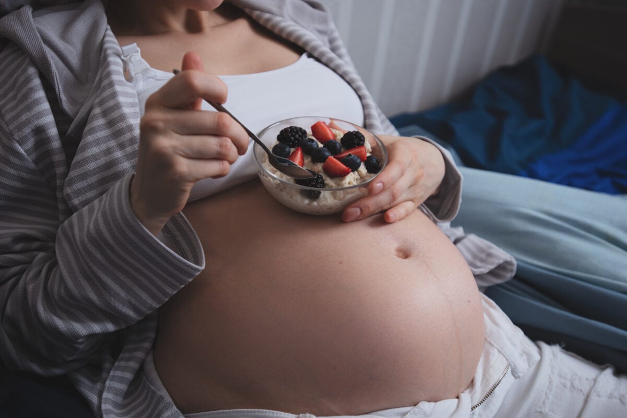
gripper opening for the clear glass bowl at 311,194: 4 inches
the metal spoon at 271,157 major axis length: 6 inches
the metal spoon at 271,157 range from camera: 22 inches
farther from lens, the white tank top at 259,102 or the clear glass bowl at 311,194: the white tank top
